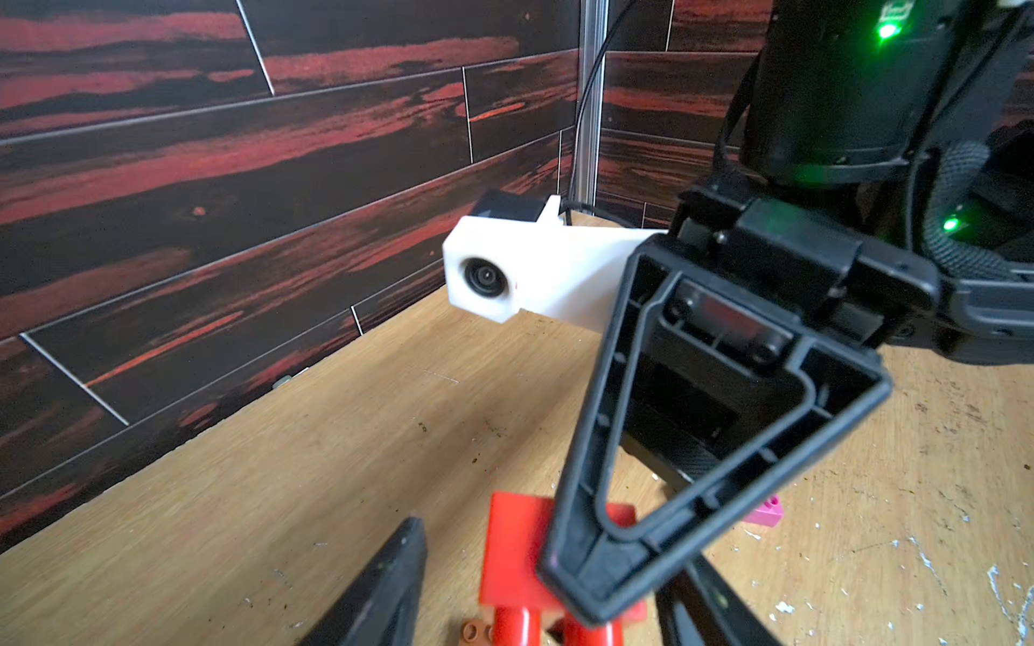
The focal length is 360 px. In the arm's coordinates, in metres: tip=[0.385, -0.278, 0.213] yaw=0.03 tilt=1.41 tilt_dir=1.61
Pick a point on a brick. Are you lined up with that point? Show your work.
Brick: pixel (511, 554)
Going straight down, the gripper lands at: (529, 532)
Gap right in the picture ≈ -0.004 m
Gap up in the picture ≈ -0.009 m
Picture right, in the arm's axes = (cos(yaw), sin(yaw)) = (cos(0.03), sin(0.03)) = (1.000, 0.030)
Picture up, in the arm's axes = (-sin(yaw), cos(yaw)) = (-0.030, 1.000)
Move = gap right × picture right + gap up × picture up = -0.004 × (1.000, 0.030) + (-0.009) × (-0.030, 1.000) = (-0.004, -0.009) m
New position = tip + move = (0.385, -0.278) + (-0.004, -0.009) = (0.381, -0.287) m
Distance to move = √((-0.004)² + (-0.009)²) = 0.010 m
Lined up (within 0.02 m)? 0.010 < 0.02, so yes
